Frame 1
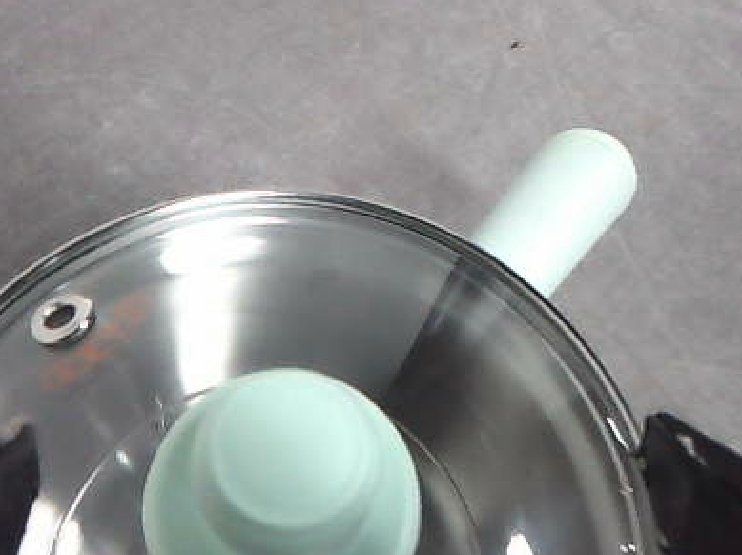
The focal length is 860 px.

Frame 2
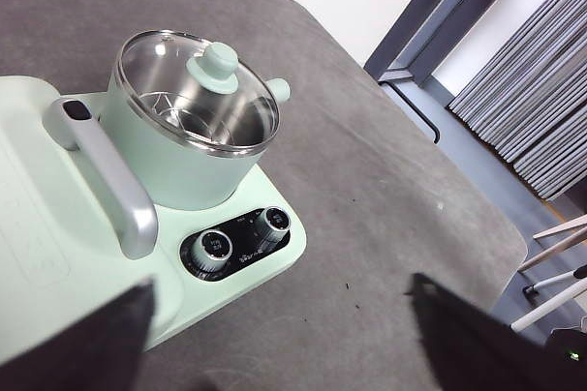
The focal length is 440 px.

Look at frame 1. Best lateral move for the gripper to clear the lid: left.
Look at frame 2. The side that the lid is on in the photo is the left.
